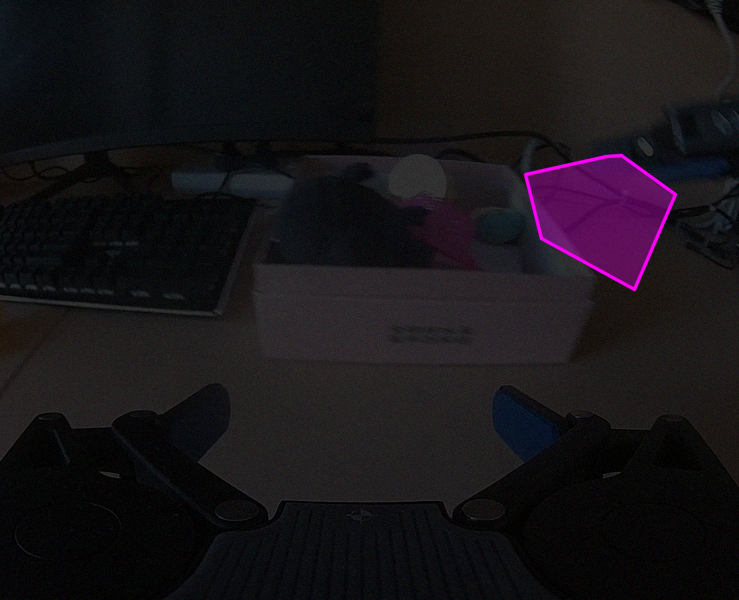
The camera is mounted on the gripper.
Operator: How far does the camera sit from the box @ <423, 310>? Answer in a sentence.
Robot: The image puts the box @ <423, 310> at a depth of 9.1in.
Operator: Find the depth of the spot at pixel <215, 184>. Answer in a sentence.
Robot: The spot at pixel <215, 184> is at a depth of 17.5in.
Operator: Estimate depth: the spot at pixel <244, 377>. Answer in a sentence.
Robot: The depth at the spot at pixel <244, 377> is 9.5in.
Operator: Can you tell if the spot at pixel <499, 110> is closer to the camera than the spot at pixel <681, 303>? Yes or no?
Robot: No
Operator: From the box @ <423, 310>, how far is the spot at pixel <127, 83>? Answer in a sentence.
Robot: From the box @ <423, 310> to the spot at pixel <127, 83> it is 14.0in.
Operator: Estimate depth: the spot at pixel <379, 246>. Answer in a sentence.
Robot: In this image, the depth of the spot at pixel <379, 246> is roughly 8.9in.
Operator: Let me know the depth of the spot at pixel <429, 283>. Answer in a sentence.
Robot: The image puts the spot at pixel <429, 283> at a depth of 8.7in.
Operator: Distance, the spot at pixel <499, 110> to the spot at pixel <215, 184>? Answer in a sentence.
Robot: Measured in 3D, the distance from the spot at pixel <499, 110> to the spot at pixel <215, 184> is 13.4in.
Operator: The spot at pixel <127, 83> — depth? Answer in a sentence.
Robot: In camera coordinates, the spot at pixel <127, 83> has a depth of 12.6in.
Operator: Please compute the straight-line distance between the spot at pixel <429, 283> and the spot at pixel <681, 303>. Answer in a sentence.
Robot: The real-world distance between the spot at pixel <429, 283> and the spot at pixel <681, 303> is approximately 11.3in.
